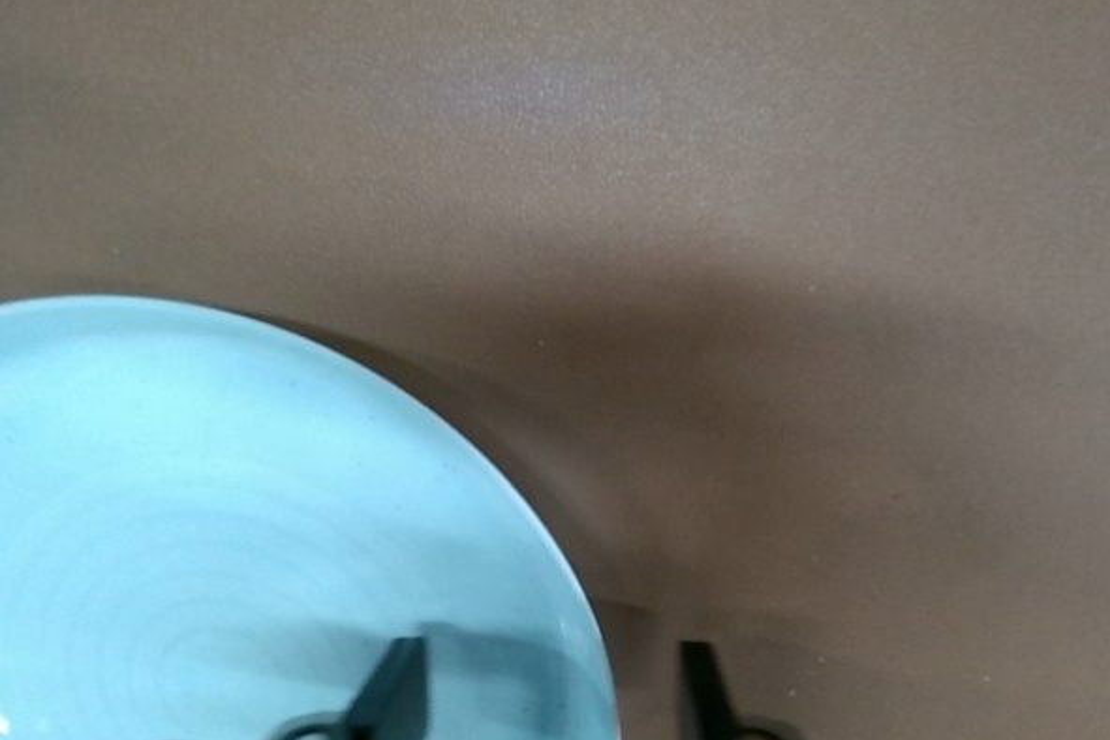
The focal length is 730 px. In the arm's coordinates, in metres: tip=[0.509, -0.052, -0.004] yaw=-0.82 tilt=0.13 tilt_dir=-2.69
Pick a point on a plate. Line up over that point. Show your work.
Plate: at (235, 511)
Where the gripper would land: (557, 680)
Error right in the image: about -0.067 m
Error up in the image: about 0.042 m
Image right, in the arm's axes = (cos(yaw), sin(yaw)) = (cos(-0.82), sin(-0.82)) = (0.682, -0.731)
Image up, in the arm's axes = (-sin(yaw), cos(yaw)) = (0.731, 0.682)
Move = error right * image right + error up * image up = -0.067 * (0.682, -0.731) + 0.042 * (0.731, 0.682) = (-0.015, 0.078) m
Target = tip + move = (0.509, -0.052) + (-0.015, 0.078) = (0.494, 0.026) m
Length of the move = sqrt((-0.015)^2 + 0.078^2) = 0.079 m
Already lined up (within 0.02 m)? 0.079 >= 0.02, so no
